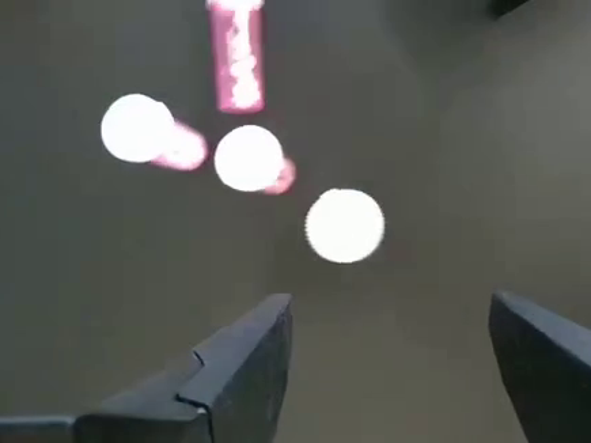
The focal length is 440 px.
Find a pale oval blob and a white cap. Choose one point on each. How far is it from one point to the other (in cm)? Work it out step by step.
Pale oval blob: at (345, 216), depth ≈ 18.9 cm
White cap: at (137, 122), depth ≈ 18.3 cm
Gap in the image plane ≈ 9.4 cm
Depth gap = 18.9 - 18.3 = 0.6 cm
Total distance = √(gap in the image plane² + depth gap²) = √(9.4² + 0.6²) = 9.4 cm
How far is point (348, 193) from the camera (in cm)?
19.2
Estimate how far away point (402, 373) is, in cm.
25.3
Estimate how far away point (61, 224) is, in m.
0.250
